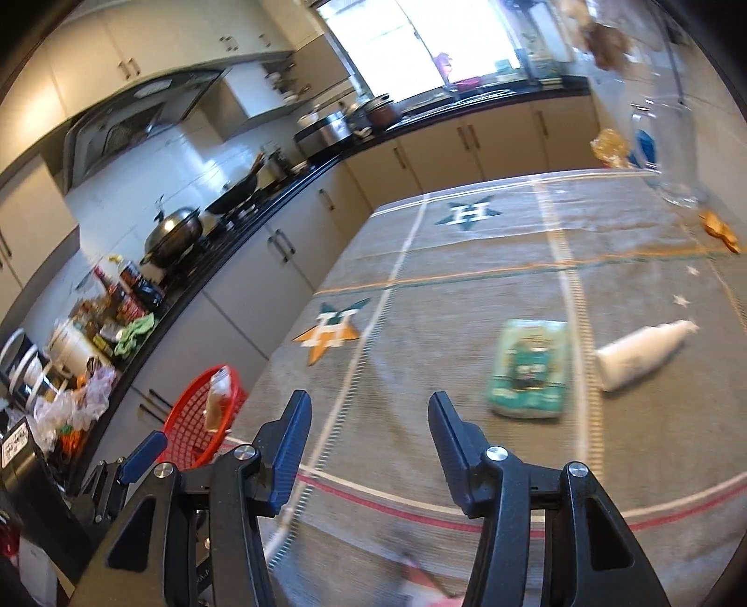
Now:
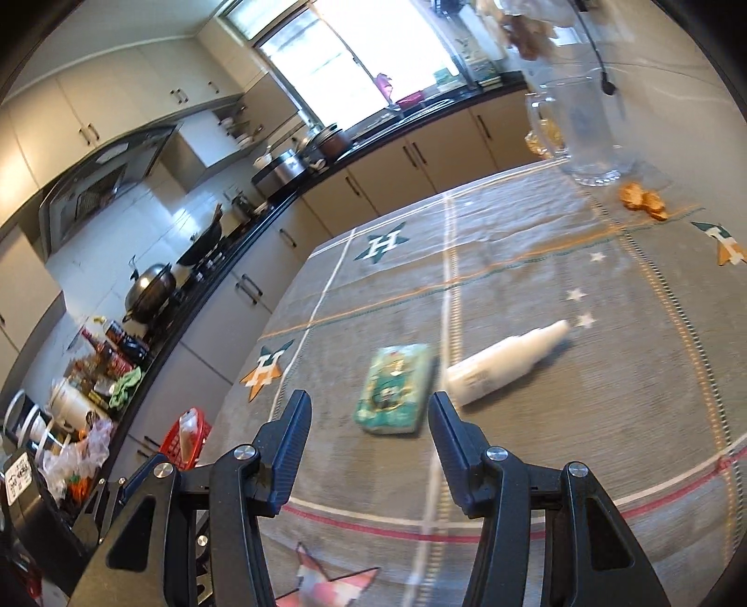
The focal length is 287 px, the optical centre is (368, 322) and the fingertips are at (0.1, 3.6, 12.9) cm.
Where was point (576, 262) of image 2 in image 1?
[676, 271]
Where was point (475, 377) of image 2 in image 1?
[629, 361]
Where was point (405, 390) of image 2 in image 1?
[549, 369]
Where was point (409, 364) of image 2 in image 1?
[551, 341]
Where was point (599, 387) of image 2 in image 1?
[706, 387]
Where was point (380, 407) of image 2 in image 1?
[522, 386]
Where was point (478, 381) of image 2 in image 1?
[631, 366]
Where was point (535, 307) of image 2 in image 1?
[651, 305]
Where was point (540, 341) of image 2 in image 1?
[673, 335]
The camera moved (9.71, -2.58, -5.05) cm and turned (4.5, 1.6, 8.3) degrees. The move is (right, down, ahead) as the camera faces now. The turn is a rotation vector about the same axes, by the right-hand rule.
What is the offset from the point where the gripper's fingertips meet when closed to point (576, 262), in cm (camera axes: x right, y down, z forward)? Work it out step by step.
Match in image 1: (676, 271)
Lens distortion: too large to triangulate
Depth ≈ 21.9 cm
Right of the camera ≈ 20.1 cm
Down from the camera ≈ -5.8 cm
Offset = (right, down, depth) − fingertips = (20.1, -5.8, 21.9) − (0.1, 3.6, 12.9) = (20.0, -9.4, 9.0) cm
Is that point where the fingertips would close? no
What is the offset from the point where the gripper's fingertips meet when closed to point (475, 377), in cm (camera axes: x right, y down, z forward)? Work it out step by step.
Match in image 1: (629, 361)
Lens distortion: too large to triangulate
Depth ≈ 18.1 cm
Right of the camera ≈ 7.2 cm
Down from the camera ≈ 3.7 cm
Offset = (right, down, depth) − fingertips = (7.2, 3.7, 18.1) − (0.1, 3.6, 12.9) = (7.1, 0.1, 5.2) cm
Is that point where the fingertips would close? no
